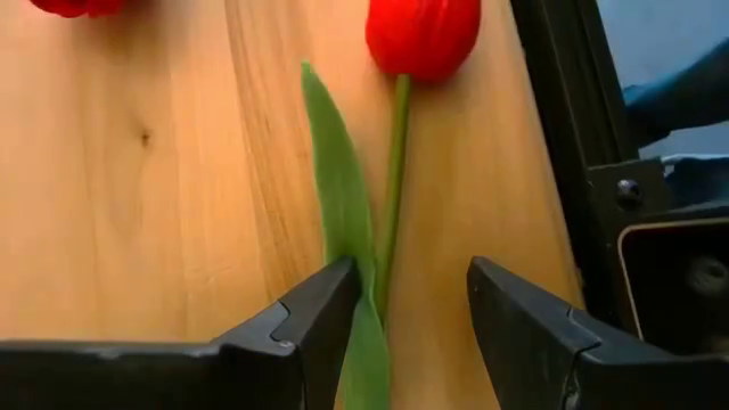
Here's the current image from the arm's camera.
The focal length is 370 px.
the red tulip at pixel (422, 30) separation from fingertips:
6.8 centimetres
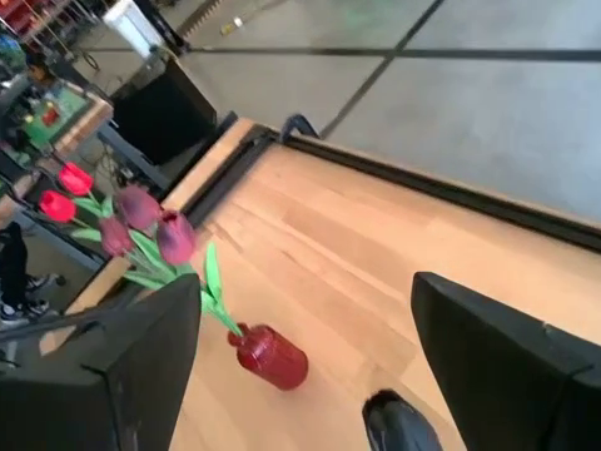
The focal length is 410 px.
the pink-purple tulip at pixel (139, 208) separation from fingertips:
30.6 centimetres
